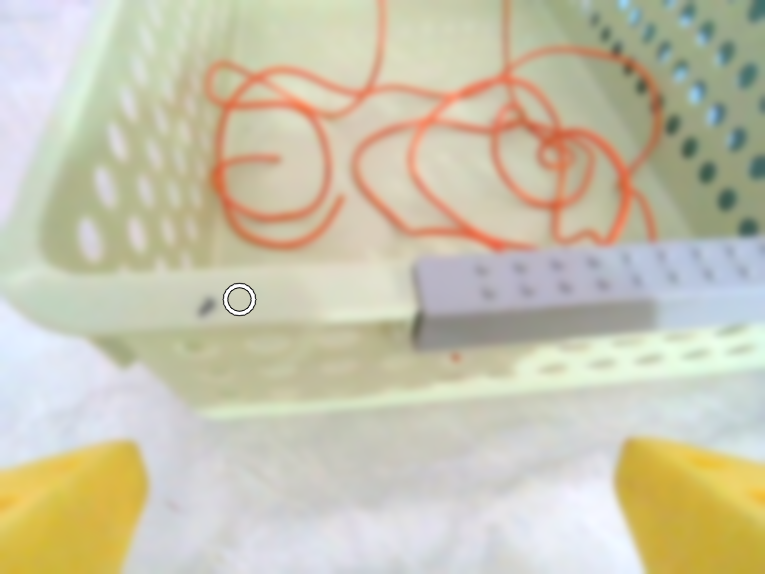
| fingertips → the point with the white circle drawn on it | 44 millimetres |
